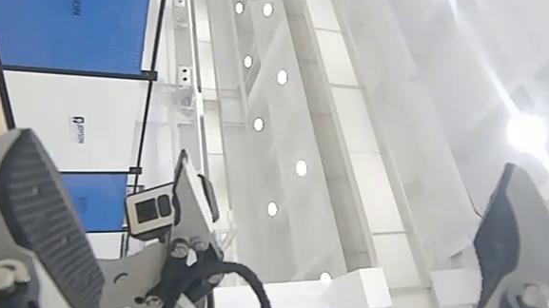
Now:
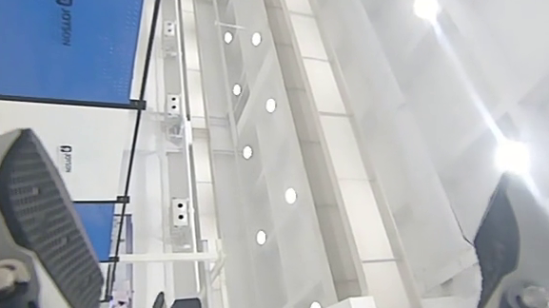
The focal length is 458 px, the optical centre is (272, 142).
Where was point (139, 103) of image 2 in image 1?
[150, 74]
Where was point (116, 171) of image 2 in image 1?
[128, 142]
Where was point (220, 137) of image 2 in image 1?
[231, 109]
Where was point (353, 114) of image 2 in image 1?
[365, 86]
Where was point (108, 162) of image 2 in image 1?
[120, 132]
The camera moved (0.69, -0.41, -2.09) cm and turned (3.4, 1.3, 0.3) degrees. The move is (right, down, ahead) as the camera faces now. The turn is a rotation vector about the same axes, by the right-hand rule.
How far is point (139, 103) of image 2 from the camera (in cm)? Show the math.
In image 1: (150, 74)
Lens distortion: small
Corrected for the turn = (150, 74) rotated by (-3.4, -1.3, -0.3) degrees = (139, 102)
Shift in y = 102 − 103 = -1 px, too small to triangulate
Depth by eye ≈ 338.6 cm
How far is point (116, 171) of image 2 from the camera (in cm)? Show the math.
In image 1: (128, 142)
Lens distortion: small
Corrected for the turn = (128, 142) rotated by (-3.4, -1.3, -0.3) degrees = (116, 170)
Shift in y = 170 − 171 = -1 px, too small to triangulate
Depth by eye ≈ 402.5 cm
